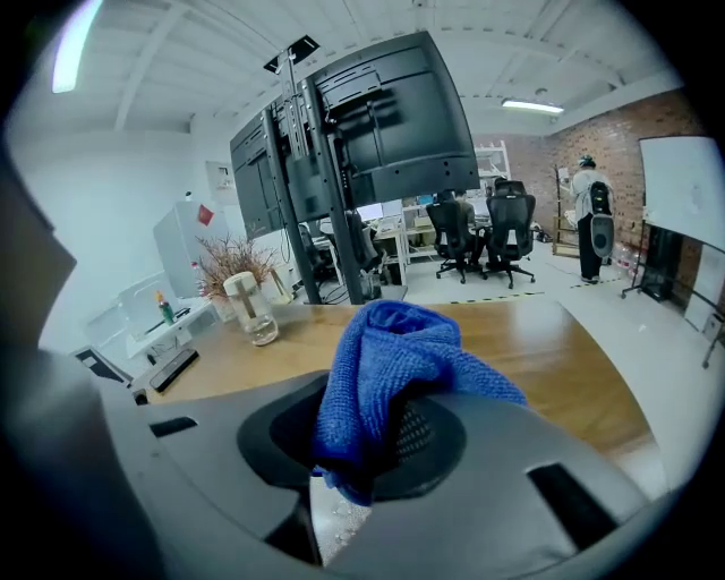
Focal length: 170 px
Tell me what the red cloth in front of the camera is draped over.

The cloth is blue, not red, and it is draped over the dark part of the gripper.

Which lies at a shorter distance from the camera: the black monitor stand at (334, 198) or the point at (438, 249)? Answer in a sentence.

Between the black monitor stand at (334, 198) and the point at (438, 249), the one that comes first in depth is the black monitor stand at (334, 198).

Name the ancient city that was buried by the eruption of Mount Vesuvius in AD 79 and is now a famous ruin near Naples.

The city was Pompeii.

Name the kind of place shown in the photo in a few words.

An office or lab workspace

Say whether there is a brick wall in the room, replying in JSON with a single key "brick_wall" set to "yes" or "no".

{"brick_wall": "yes"}

